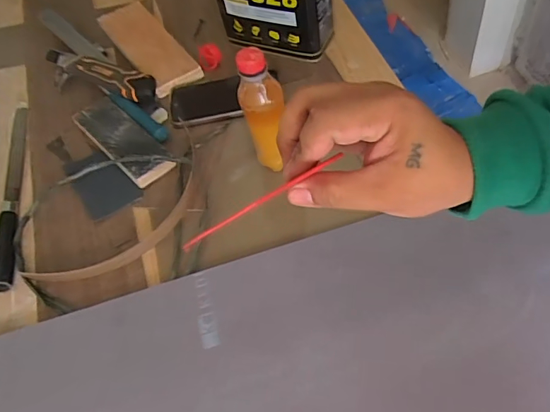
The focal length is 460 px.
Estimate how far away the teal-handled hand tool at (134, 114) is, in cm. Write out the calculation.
Edge pixels: (109, 91), (168, 139)
Physical size across the line of sight ≈ 11.3 cm
Size in the image = √((168 − 109)² + (139 − 91)²) = 76 px
Depth = focal length × physical size / size in the image = 460 × 11.3 / 76 = 68.4 cm
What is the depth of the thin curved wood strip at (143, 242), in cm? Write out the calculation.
Edge pixels: (23, 279), (192, 163)
Physical size across the line of sight ≈ 26.4 cm
Size in the image = √((192 − 23)² + (279 − 163)²) = 205 px
Depth = focal length × physical size / size in the image = 460 × 26.4 / 205 = 59.2 cm
